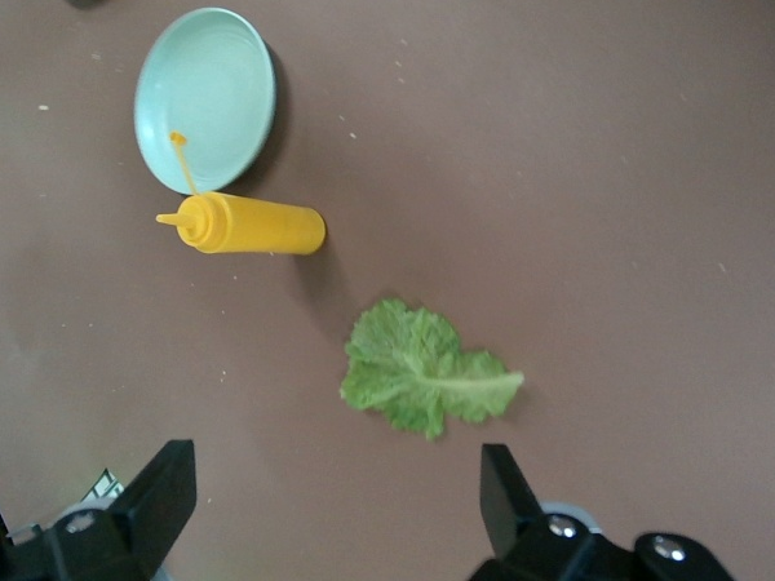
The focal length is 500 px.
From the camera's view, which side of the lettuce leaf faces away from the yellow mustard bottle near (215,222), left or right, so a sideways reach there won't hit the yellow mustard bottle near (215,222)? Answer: right
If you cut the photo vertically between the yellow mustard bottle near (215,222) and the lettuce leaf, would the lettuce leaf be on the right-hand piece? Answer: yes
